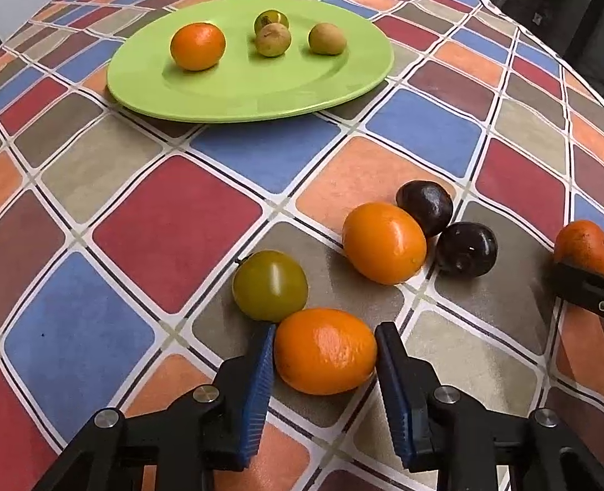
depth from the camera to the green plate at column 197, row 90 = 20.6 cm
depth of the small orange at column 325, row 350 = 10.0 cm
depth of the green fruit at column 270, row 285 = 11.8 cm
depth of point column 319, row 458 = 10.7 cm
